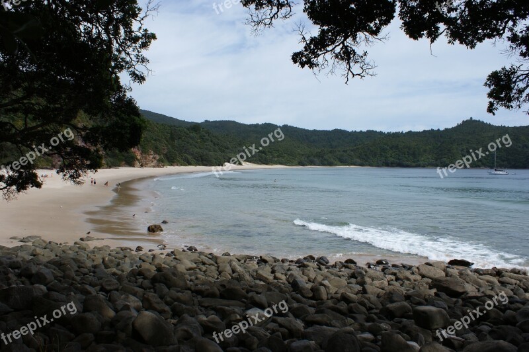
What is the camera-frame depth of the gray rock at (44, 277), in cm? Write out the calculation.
Opposite edges: (31, 278), (54, 278)
Real span parallel to the image plane ≈ 31.6 cm
Span in pixels = 54 - 31 = 23 px
Focal length ≈ 370 px
Distance = focal length · real span / span in pixels = 370 · 31.6 / 23 = 508.3 cm
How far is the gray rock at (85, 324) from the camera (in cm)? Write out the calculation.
Opposite edges: (70, 323), (101, 323)
Real span parallel to the image plane ≈ 29.6 cm
Span in pixels = 101 - 70 = 31 px
Distance = focal length · real span / span in pixels = 370 · 29.6 / 31 = 353.3 cm
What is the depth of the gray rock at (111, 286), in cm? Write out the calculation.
Opposite edges: (101, 285), (120, 285)
Real span parallel to the image plane ≈ 26.9 cm
Span in pixels = 120 - 101 = 19 px
Distance = focal length · real span / span in pixels = 370 · 26.9 / 19 = 523.8 cm
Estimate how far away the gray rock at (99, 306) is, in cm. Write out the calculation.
Opposite edges: (83, 301), (115, 314)
Real span parallel to the image plane ≈ 37.8 cm
Span in pixels = √((115 - 83)² + (314 - 301)²) = 35 px
Distance = focal length · real span / span in pixels = 370 · 37.8 / 35 = 399.6 cm
